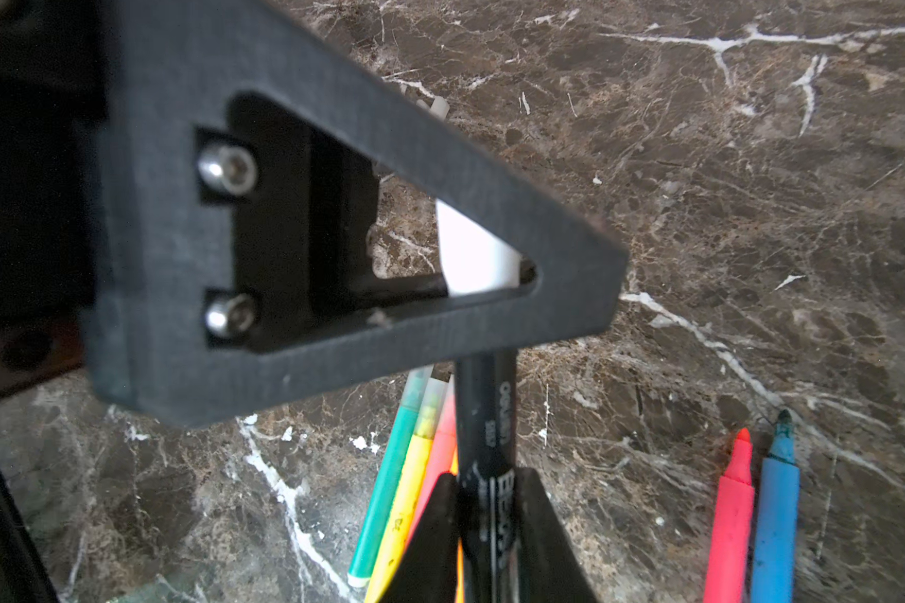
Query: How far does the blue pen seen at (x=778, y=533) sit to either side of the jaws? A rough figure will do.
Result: right 14 cm
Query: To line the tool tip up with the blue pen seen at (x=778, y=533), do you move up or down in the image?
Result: down
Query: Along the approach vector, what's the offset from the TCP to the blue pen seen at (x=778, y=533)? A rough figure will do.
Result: 4 cm
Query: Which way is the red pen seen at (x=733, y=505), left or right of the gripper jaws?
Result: right
